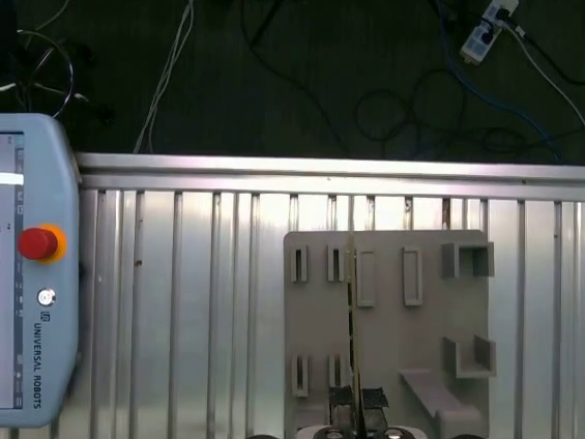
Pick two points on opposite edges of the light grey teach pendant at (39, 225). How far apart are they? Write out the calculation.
Actual size ≈ 29.4 cm
Edge pixels: (39, 114), (39, 427)
Apparent size = 427 − 114 = 313 px
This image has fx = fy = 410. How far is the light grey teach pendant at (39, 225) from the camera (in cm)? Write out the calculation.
Depth = focal length × actual size ÷ apparent size = 410 × 29.4 ÷ 313 = 38.5 cm
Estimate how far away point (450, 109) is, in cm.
127.5
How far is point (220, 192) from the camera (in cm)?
42.6
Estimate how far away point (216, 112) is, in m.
1.263
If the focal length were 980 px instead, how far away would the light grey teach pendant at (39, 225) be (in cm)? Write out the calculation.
Depth = focal length × actual size ÷ apparent size = 980 × 29.4 ÷ 313 = 92.1 cm
